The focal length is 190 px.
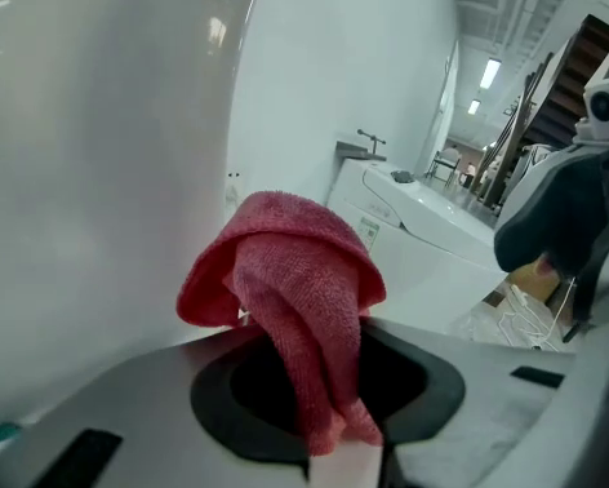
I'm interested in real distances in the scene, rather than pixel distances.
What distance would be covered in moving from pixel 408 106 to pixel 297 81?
42.45 inches

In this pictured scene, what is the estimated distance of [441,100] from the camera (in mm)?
1724

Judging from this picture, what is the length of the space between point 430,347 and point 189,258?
0.158 metres

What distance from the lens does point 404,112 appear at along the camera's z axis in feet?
3.208

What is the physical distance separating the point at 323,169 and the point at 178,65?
0.586m

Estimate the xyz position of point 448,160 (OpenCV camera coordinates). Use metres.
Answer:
(2.916, -1.652, 3.121)

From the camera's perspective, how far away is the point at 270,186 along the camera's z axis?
474 mm

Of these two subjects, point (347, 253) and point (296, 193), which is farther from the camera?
point (296, 193)

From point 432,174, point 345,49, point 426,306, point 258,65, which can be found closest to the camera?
point 258,65

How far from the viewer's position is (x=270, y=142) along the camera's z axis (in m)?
0.404

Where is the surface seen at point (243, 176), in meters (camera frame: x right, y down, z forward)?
(-0.132, -0.142, 0.393)

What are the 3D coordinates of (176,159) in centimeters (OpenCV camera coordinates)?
(-7.6, -4.7, 9.8)

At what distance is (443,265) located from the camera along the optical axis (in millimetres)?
462

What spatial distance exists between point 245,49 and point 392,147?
112.6cm

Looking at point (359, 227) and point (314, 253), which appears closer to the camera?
point (314, 253)

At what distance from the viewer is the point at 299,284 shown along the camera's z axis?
0.242 feet

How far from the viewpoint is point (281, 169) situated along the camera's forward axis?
47.7cm

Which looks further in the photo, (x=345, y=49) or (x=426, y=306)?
(x=426, y=306)

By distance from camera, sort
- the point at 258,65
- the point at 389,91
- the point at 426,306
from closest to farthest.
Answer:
the point at 258,65
the point at 426,306
the point at 389,91

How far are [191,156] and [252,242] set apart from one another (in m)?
0.075

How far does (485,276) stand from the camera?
0.426 meters

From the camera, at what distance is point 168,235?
117mm
